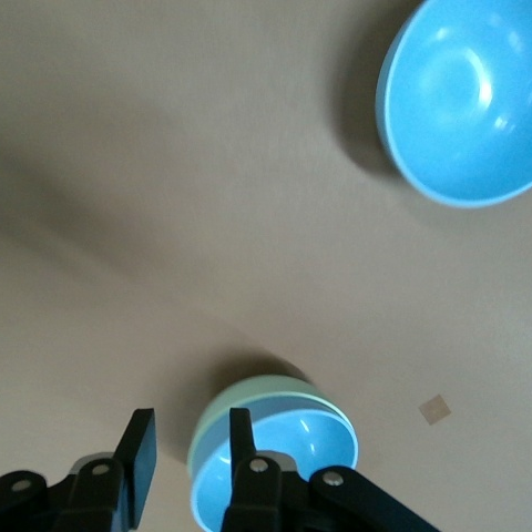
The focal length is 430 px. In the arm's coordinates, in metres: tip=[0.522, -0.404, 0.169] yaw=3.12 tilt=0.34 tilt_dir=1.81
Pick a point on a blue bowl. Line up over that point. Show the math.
Blue bowl: at (473, 102)
Where the gripper would land: (183, 259)
Gap right in the image ≈ 0.199 m
Gap up in the image ≈ 0.107 m
Image right, in the arm's axes = (cos(yaw), sin(yaw)) = (cos(3.12), sin(3.12)) = (-1.000, 0.022)
Image up, in the arm's axes = (-sin(yaw), cos(yaw)) = (-0.022, -1.000)
Move = gap right × image right + gap up × image up = 0.199 × (-1.000, 0.022) + 0.107 × (-0.022, -1.000) = (-0.201, -0.103) m
Target = tip + move = (0.522, -0.404) + (-0.201, -0.103) = (0.321, -0.507) m
Length of the move = √((-0.201)² + (-0.103)²) = 0.226 m
Lined up already (within 0.02 m)? 0.226 ≥ 0.02, so no
